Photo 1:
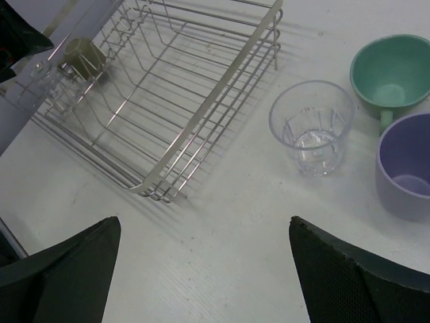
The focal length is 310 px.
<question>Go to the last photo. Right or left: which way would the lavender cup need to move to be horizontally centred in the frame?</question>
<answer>left</answer>
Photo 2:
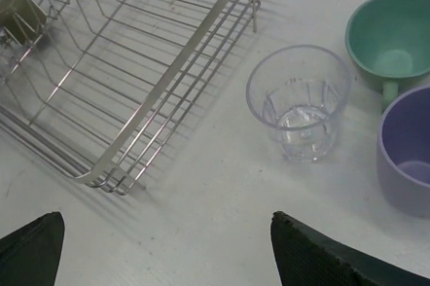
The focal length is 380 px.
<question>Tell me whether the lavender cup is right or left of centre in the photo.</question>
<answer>right</answer>
